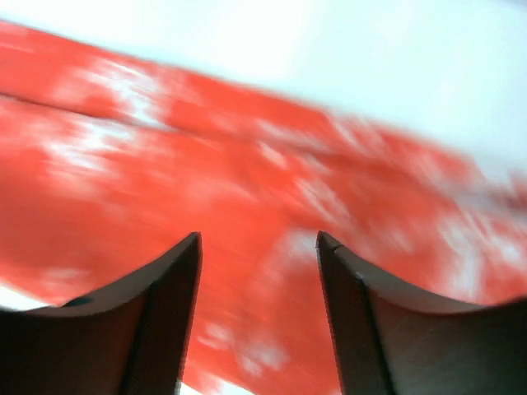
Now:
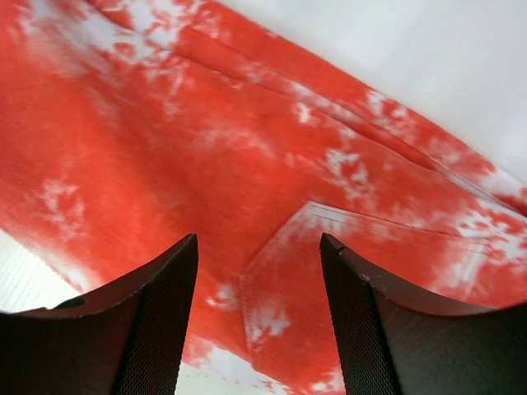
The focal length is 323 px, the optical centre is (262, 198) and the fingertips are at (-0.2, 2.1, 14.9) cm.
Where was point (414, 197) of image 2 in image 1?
[396, 216]
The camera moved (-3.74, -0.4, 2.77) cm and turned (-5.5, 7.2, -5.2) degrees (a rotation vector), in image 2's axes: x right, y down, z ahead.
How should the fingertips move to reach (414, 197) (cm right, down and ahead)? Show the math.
Match in image 1: (396, 216)
Lens distortion: small
With the camera's turn undone = (396, 216) rotated by (5.5, -7.2, 5.2) degrees = (350, 195)
Parallax in x = 350 - 414 = -64 px
Pixels from centre = 350 - 262 = 88 px
Depth = (focal length * move right - pixels from centre * move ahead) / parallax = (323 * (-3.74) - 88 * 2.77) / (-64) = (-1208.02 - 243.76) / (-64) = -1451.78 / (-64) = 22.7 cm
Right of the camera = (x - centre x) * depth / focal length = (414 - 262) * 22.7 / 323 = 10.7 cm
Down from the camera = (y - centre y) * depth / focal length = (197 - 198) * 22.7 / 323 = -0.1 cm
Offset = (right, down, depth) - fingertips = (10.7, -0.1, 22.7) - (-0.2, 2.1, 14.9) = (10.9, -2.2, 7.8) cm
If I closed now, would that point be between the fingertips? no
